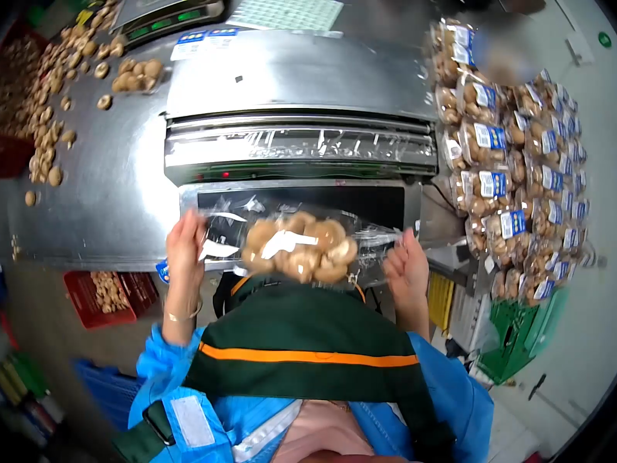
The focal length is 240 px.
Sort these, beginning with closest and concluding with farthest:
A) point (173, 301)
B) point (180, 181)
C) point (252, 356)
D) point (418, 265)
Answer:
1. point (252, 356)
2. point (173, 301)
3. point (418, 265)
4. point (180, 181)

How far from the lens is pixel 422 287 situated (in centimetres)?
32.7

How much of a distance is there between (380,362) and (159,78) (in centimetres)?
72.3

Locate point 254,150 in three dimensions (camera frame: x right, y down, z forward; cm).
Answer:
(-8.4, -12.5, 34.5)

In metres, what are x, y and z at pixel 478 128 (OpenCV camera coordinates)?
(0.455, -0.271, 0.468)

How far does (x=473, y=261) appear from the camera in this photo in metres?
0.640

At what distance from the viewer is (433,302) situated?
1497 millimetres

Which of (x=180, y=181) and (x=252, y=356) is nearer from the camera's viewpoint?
(x=252, y=356)

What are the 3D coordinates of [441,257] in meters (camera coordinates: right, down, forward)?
(0.662, 0.134, 1.046)

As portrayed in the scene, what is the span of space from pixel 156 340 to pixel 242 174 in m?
0.309

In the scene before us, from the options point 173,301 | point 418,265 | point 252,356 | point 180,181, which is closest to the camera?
point 252,356

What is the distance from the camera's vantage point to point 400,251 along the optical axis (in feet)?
1.146

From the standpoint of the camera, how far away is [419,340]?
252 millimetres

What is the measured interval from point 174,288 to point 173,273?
24mm

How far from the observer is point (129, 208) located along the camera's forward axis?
480mm

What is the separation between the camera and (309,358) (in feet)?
0.636

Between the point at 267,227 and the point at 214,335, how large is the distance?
164 millimetres

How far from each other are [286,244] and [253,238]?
5.0 cm

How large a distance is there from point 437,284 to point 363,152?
146.8 cm

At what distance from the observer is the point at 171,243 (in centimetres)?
30.6

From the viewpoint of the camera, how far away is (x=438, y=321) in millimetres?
1417

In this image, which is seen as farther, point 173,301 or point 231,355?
point 173,301
